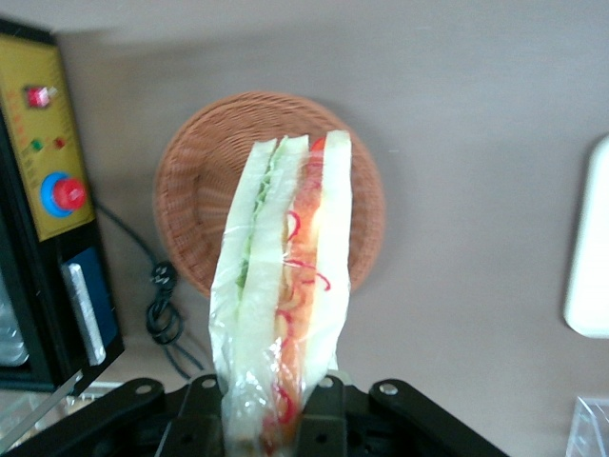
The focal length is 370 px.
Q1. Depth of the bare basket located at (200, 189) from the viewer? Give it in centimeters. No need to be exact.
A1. Estimated at 51 cm.

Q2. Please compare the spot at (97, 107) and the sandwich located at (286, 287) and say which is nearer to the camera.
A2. Should be the sandwich located at (286, 287).

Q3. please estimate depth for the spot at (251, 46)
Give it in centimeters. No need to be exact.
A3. Roughly 45 cm from the viewpoint.

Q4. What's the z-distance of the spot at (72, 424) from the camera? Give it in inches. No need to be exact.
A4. The depth is 4 in.

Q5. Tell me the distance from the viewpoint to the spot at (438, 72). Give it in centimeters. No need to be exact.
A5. Estimated at 43 cm.

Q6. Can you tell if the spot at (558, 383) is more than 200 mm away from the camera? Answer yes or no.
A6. Yes.

